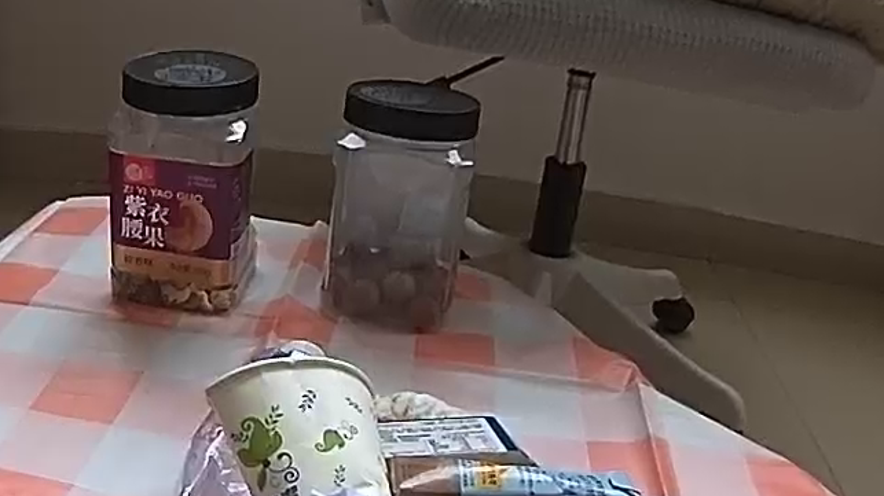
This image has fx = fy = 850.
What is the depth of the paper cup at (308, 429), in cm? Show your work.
True span ≈ 6.4 cm
Opposite edges: (230, 442), (374, 420)
Span in pixels = √((374 − 230)² + (442 − 420)²) = 146 px
Distance = focal length × true span ÷ span in pixels = 850 × 6.4 ÷ 146 = 37.3 cm
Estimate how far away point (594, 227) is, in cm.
146.5
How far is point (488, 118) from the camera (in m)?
1.42
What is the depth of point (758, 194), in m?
1.40
